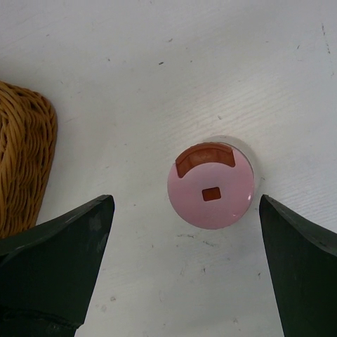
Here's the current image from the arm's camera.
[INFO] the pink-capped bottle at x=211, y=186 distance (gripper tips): 0.7 in
